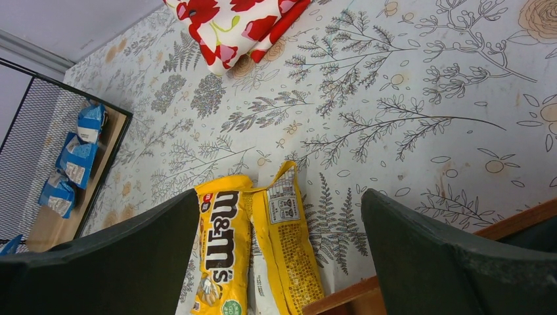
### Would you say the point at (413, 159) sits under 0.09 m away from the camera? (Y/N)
N.

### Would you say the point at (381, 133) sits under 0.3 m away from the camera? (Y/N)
Y.

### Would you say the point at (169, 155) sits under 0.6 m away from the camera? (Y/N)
Y.

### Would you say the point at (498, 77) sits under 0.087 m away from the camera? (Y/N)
N.

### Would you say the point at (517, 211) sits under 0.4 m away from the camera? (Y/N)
Y.

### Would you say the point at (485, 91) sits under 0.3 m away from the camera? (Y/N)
Y.

